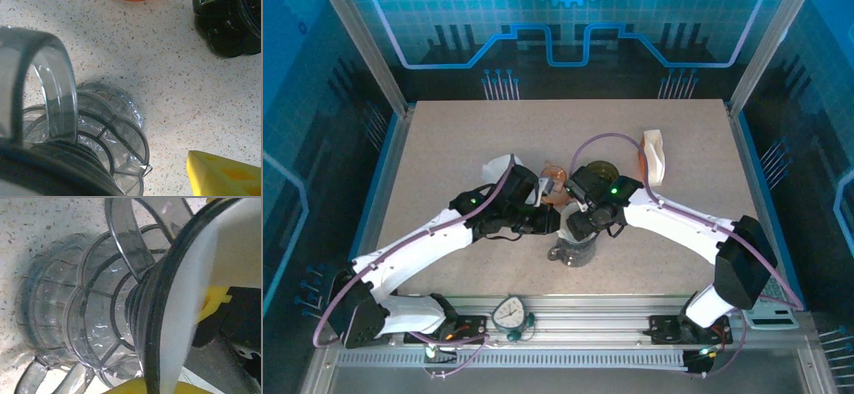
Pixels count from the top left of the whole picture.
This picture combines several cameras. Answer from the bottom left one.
Estimate the distance from the camera to the coffee filter at x=249, y=242. [metres] Just the number.
0.099
Distance from the surface at x=12, y=349 to the coffee filter at x=249, y=242? [metres] Just the number.
0.195
Please report the distance between the lens and the surface at x=56, y=281. [metres] Just the number.
0.195
the surface at x=108, y=251 or the surface at x=200, y=250 nearer to camera
surface at x=200, y=250
Which has the lower depth value, the surface at x=12, y=349 or the surface at x=88, y=381?
surface at x=88, y=381
